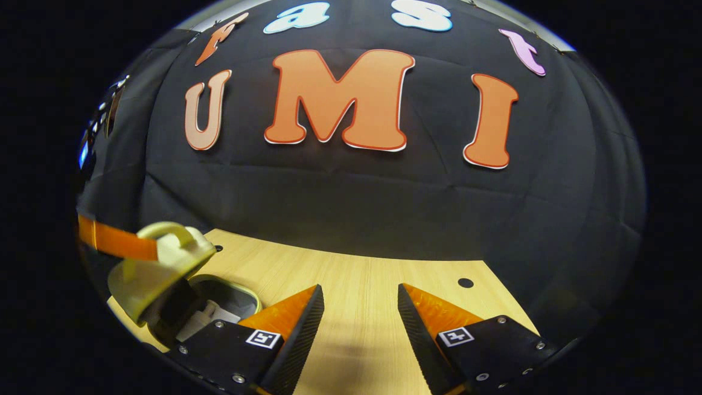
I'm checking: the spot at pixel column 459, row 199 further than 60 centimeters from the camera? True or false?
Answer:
false
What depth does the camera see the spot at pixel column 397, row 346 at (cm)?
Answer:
About 25.9 centimeters from the camera.
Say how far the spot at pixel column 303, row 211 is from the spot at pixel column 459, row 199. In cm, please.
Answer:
That's roughly 43.1 centimeters.
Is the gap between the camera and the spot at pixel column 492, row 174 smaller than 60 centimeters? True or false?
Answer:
true
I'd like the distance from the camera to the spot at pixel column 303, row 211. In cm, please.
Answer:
Maybe 53.9 centimeters.
